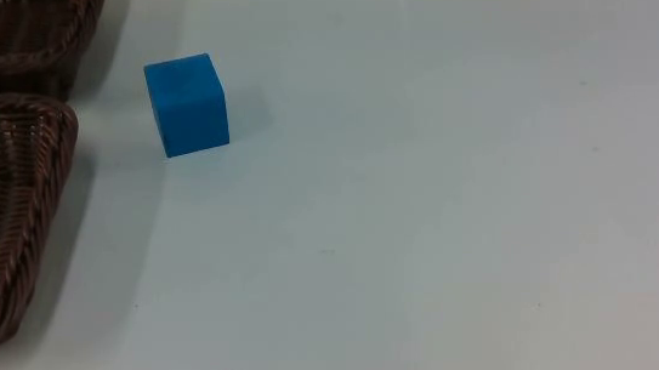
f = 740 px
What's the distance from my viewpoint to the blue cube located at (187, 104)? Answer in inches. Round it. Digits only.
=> 20
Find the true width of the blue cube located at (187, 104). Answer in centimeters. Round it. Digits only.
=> 5
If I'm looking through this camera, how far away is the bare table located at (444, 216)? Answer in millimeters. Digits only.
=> 503
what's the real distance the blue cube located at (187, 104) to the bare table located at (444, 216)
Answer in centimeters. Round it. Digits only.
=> 19
